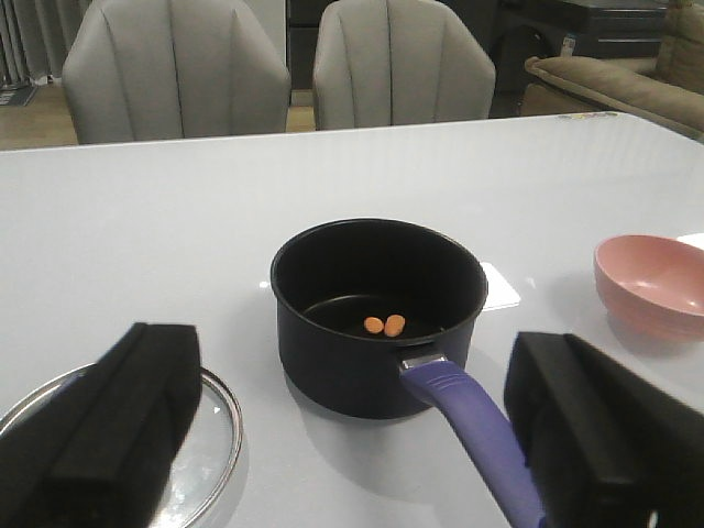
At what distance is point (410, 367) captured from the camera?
0.350 meters

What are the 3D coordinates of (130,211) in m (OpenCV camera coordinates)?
(-0.271, -0.034, 0.661)

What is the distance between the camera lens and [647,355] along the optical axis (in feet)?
1.580

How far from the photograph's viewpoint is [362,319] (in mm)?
499

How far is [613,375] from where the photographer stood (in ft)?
0.279

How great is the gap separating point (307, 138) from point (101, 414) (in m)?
0.850

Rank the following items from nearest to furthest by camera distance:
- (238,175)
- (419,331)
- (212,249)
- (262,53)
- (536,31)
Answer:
(419,331) → (212,249) → (238,175) → (262,53) → (536,31)

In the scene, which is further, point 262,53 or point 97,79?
point 262,53

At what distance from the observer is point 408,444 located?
0.389 metres

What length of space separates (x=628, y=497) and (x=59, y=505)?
72mm

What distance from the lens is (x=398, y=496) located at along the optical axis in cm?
35.5

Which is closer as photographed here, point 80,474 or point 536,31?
point 80,474

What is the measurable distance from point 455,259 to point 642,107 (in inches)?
53.17

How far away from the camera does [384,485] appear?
1.185ft

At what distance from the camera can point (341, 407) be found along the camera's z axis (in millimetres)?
401

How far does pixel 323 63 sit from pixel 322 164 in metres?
0.519

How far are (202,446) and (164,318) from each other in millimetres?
151

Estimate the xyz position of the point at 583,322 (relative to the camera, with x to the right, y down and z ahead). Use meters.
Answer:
(0.219, 0.079, 0.516)

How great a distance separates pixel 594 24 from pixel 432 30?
81.4 cm

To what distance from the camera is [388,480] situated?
364mm

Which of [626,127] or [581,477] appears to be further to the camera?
[626,127]

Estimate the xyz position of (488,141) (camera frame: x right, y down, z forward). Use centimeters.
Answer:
(23.5, -17.0, 93.4)

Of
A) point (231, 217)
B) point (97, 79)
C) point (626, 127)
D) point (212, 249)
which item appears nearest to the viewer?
point (212, 249)
